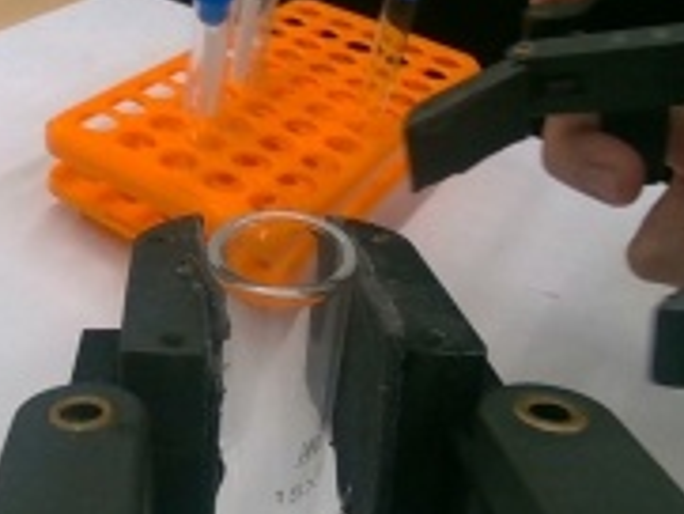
> distance from camera to the spot at (549, 406)? A rough figure will do. Write numbers in words.
Eight centimetres.
> Estimate depth: the spot at (583, 66). A rough figure will do. Write numbers in words.
Twenty-four centimetres.
> Let me know the depth of the spot at (107, 122). A rough figure will do. Write numbers in words.
Thirty-six centimetres.
> Say which is nearer to the lens: the spot at (255, 508) or the spot at (383, 32).
The spot at (255, 508).
> The spot at (493, 168) is less than 70 centimetres from camera, true? Return a boolean.
True
